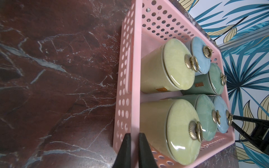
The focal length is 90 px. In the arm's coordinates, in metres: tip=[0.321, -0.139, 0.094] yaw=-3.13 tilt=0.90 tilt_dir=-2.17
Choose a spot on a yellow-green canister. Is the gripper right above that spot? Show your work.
Yellow-green canister: at (181, 130)
Spot straight below the gripper: (119, 130)
Error right in the picture ≈ 0.058 m
Error up in the picture ≈ 0.000 m
Picture right, in the arm's axes = (cos(yaw), sin(yaw)) = (cos(-3.13), sin(-3.13)) = (-1.000, -0.012)
Picture up, in the arm's axes = (-sin(yaw), cos(yaw)) = (0.012, -1.000)
Move = error right × picture right + error up × picture up = 0.058 × (-1.000, -0.012) + 0.000 × (0.012, -1.000) = (-0.058, -0.001) m
Target = tip + move = (0.321, -0.139) + (-0.058, -0.001) = (0.263, -0.140) m
Distance to move = √((-0.058)² + (-0.001)²) = 0.058 m
Lined up (within 0.02 m)? 0.058 ≥ 0.02, so no
